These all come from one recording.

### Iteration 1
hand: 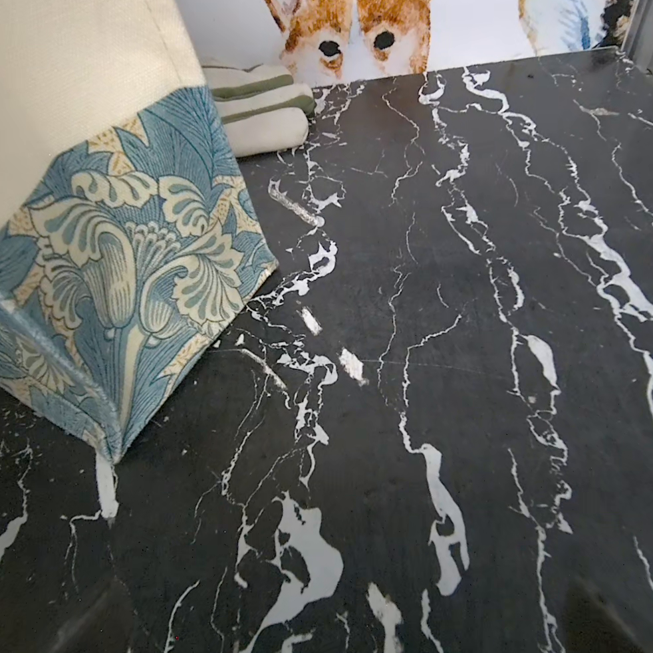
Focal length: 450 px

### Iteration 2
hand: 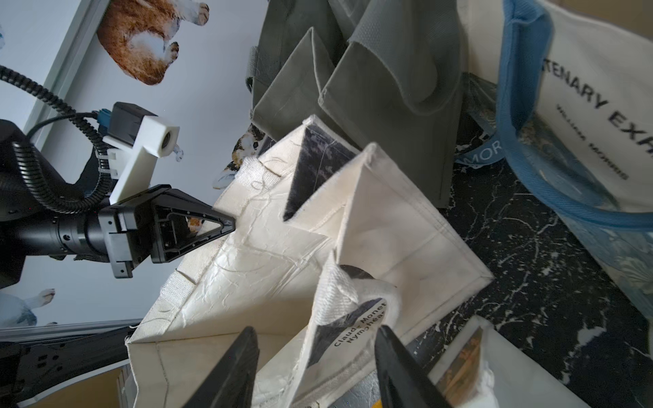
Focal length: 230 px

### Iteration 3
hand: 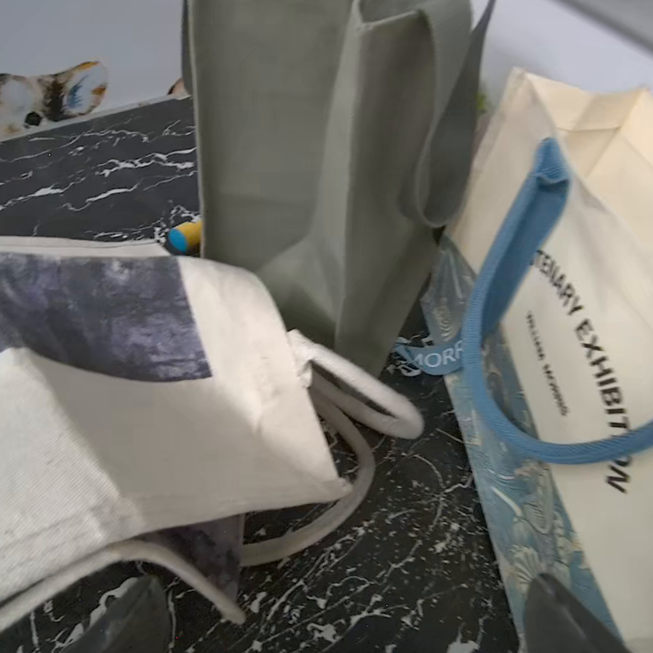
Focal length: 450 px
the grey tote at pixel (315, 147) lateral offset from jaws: 26 millimeters left.
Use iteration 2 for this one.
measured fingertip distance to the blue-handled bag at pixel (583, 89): 260 millimeters.
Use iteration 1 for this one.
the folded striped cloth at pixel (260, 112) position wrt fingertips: 70 millimeters left; 83 millimeters up; 309 millimeters forward.
